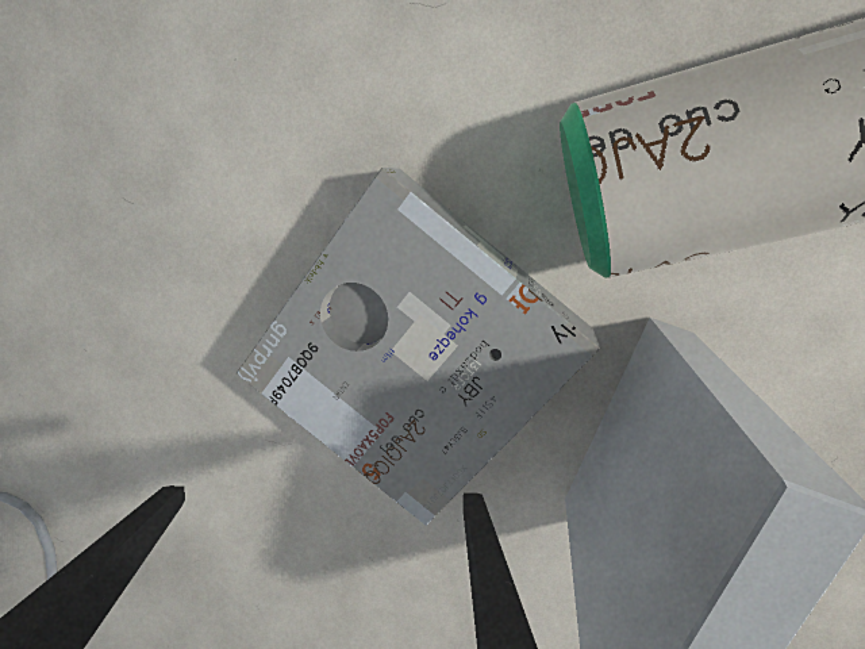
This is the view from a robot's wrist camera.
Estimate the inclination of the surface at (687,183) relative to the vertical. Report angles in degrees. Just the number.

84

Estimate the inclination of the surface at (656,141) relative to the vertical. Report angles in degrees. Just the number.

68

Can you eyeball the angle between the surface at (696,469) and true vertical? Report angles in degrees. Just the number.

0

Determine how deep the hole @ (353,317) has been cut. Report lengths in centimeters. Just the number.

1

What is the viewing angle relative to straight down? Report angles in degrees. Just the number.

18

